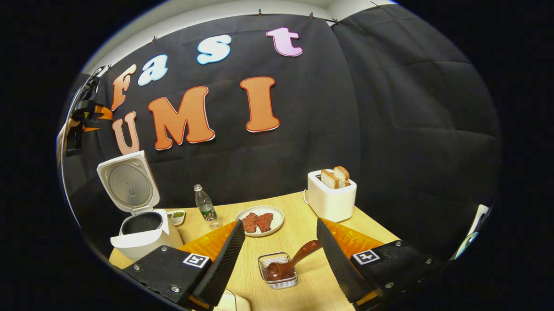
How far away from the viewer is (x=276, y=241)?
411 millimetres

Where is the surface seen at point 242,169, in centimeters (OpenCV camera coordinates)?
(-16.4, 7.9, 71.7)

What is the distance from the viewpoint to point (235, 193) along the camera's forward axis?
0.739m

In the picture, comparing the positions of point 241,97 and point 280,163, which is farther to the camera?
point 280,163

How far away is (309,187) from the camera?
575 millimetres

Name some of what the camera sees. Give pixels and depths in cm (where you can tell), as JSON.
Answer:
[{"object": "rice cooker", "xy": [140, 227]}, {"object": "bottle", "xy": [205, 206], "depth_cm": 47.1}, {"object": "chopstick holder", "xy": [284, 283]}, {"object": "plate", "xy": [277, 219], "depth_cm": 52.3}, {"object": "toaster", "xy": [331, 195], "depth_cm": 41.4}]

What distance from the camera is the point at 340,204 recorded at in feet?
1.379

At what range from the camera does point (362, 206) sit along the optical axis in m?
0.780

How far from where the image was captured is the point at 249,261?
328mm

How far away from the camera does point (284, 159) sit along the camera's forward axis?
0.745m

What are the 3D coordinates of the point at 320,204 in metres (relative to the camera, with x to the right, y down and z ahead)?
(0.146, 0.186, 0.473)

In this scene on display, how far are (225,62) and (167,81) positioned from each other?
32.5cm

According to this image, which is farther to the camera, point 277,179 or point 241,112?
point 277,179

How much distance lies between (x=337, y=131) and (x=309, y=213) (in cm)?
49.6

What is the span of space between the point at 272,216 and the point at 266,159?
12.28 inches

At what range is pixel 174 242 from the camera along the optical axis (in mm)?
279

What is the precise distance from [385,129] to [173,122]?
1.026 meters

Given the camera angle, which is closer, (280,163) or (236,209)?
(236,209)
